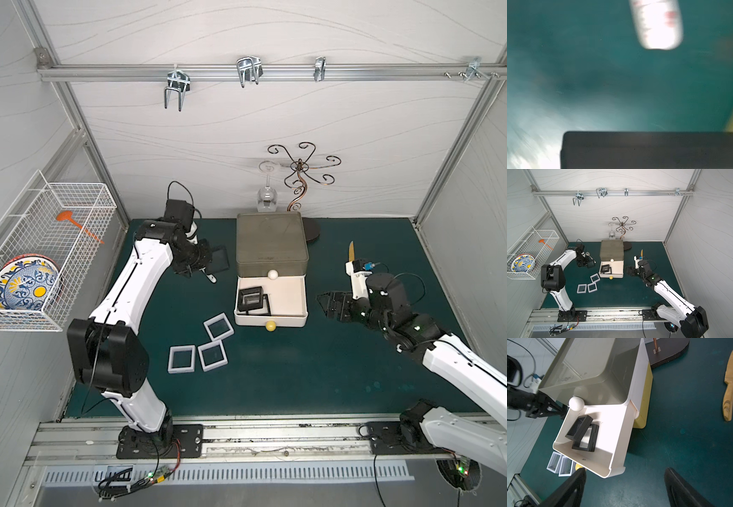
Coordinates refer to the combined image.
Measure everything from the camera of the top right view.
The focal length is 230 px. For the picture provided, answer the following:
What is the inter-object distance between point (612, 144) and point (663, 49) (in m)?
0.088

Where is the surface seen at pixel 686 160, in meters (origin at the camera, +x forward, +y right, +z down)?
(0.081, 0.021, 0.024)

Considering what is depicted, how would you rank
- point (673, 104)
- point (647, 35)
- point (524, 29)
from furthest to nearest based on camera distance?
point (673, 104) > point (647, 35) > point (524, 29)

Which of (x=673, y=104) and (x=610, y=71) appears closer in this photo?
(x=610, y=71)

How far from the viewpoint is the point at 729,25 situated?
167 mm

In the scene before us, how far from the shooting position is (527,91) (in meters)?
0.132

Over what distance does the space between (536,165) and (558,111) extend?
40 millimetres

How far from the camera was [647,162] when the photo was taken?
3.02 inches

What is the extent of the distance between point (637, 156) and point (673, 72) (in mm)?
94

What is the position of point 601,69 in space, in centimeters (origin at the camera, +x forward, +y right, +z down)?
(14.5, -1.3, -0.8)

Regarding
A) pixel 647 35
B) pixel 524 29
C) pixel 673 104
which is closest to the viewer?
pixel 524 29

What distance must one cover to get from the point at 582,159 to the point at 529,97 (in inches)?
2.97

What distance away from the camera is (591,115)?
0.494 feet

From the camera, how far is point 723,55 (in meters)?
0.172

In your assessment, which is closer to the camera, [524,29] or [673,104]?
[524,29]

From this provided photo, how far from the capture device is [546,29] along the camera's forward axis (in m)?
0.127

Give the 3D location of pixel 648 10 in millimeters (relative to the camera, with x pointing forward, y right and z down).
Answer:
(138, 14, -37)

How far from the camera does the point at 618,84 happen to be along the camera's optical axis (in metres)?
0.151

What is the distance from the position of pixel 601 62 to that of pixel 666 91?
0.049m

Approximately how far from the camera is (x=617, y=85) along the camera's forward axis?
151 mm

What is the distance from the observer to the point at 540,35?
0.127m

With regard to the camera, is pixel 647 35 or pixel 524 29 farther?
pixel 647 35
